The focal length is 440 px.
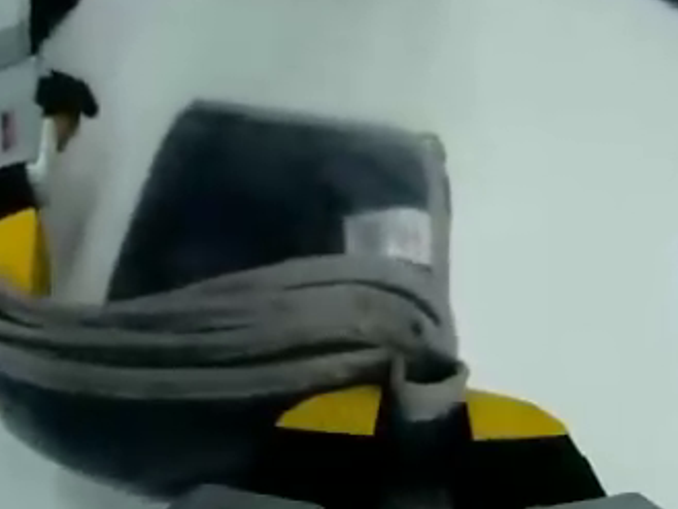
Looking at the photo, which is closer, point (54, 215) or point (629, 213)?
point (54, 215)

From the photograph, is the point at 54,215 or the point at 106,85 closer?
the point at 54,215

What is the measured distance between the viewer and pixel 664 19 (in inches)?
18.21

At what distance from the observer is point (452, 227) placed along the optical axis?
0.278 metres

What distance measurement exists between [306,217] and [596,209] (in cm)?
22.6

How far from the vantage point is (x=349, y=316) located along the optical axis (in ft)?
0.417

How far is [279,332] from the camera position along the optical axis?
0.124m

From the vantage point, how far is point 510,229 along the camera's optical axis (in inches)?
11.13

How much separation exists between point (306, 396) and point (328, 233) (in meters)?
0.134

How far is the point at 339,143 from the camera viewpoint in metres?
0.266

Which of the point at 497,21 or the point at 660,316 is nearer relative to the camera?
the point at 660,316

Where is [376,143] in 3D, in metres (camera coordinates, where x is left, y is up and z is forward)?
(-0.023, 0.070, 0.268)

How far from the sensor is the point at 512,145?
12.29 inches

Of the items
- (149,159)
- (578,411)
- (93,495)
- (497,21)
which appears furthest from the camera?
(497,21)

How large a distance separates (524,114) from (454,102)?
2.52 inches

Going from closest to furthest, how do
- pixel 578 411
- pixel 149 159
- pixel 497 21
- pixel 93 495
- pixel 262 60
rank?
1. pixel 93 495
2. pixel 578 411
3. pixel 149 159
4. pixel 262 60
5. pixel 497 21

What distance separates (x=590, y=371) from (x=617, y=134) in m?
0.230

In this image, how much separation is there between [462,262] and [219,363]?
0.188m

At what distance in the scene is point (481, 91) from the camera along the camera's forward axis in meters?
0.331

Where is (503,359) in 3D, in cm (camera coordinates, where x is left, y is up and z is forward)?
(-9.7, -6.6, 24.7)

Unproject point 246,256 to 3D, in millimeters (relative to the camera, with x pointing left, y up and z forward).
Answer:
(50, -2, 231)

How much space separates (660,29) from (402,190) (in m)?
0.542

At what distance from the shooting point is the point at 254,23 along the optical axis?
13.13 inches
